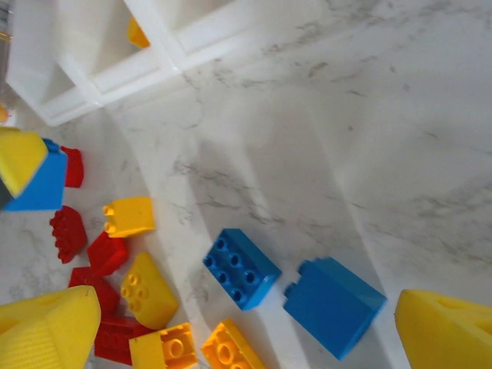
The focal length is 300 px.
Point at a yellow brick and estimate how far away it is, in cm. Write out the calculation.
Position in the image: (152, 304)
Endpoints: (130, 268), (165, 324)
Span in the image = sqrt((165 - 130)^2 + (324 - 268)^2) = 66 px
True span: about 5.8 cm
Distance from the camera = focal length * true span / span in the image = 300 * 5.8 / 66 = 26.4 cm
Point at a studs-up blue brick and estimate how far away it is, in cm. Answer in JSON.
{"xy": [330, 301], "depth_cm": 15.2}
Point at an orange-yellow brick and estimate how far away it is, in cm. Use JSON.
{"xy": [226, 350], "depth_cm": 21.2}
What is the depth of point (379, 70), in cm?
18.1
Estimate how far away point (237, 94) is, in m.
0.244
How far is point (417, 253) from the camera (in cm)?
15.9
